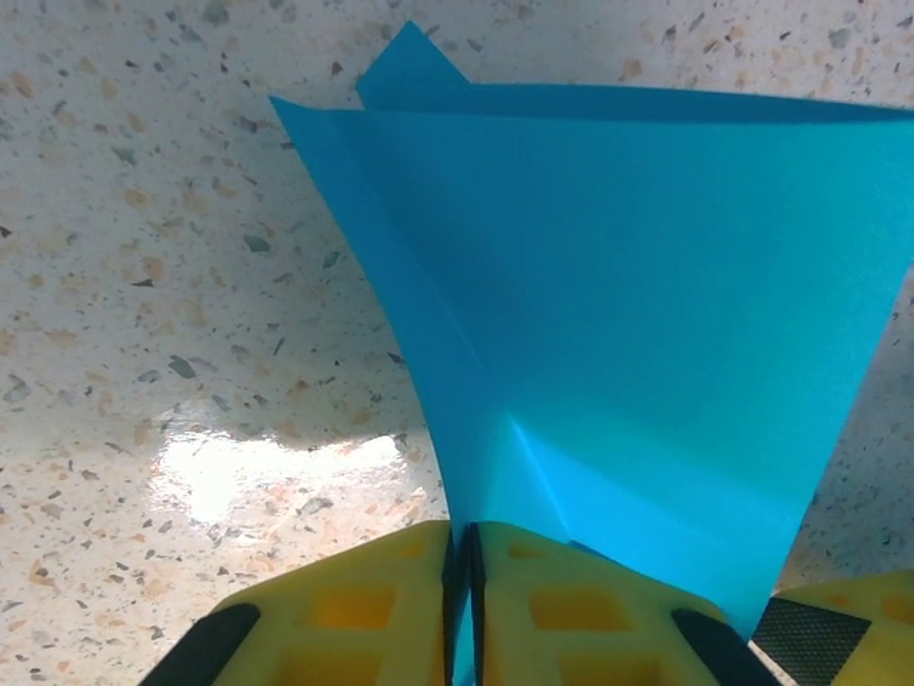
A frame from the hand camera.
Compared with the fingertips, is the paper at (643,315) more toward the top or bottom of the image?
The paper at (643,315) is closer to the top edge than the fingertips.

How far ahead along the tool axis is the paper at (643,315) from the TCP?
Projected onto the approach axis, the distance from the fingertips to the paper at (643,315) comes to 2.9 cm.

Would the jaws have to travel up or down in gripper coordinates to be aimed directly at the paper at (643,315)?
To aim directly at the paper at (643,315), the end effector must shift, in its own frame, up.

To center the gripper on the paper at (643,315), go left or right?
With respect to the fingers, the paper at (643,315) is located on the right.

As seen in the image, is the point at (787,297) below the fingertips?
No.

